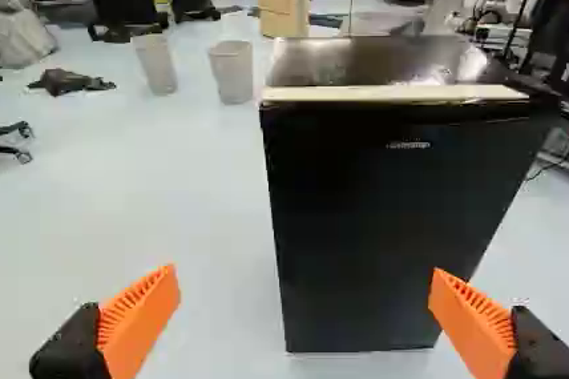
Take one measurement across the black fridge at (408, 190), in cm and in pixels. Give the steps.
Physical size ≈ 45.8 cm
Edges: (270, 198), (520, 185)
Size in the image = √((520 − 270)² + (198 − 185)²) = 250 px
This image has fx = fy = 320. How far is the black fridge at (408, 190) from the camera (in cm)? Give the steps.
Depth = focal length × physical size ÷ size in the image = 320 × 45.8 ÷ 250 = 58.6 cm
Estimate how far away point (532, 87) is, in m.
0.528
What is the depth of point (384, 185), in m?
0.570
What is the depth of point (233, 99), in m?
2.347
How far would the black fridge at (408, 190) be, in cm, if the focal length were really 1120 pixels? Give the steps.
Depth = focal length × physical size ÷ size in the image = 1120 × 45.8 ÷ 250 = 205.2 cm
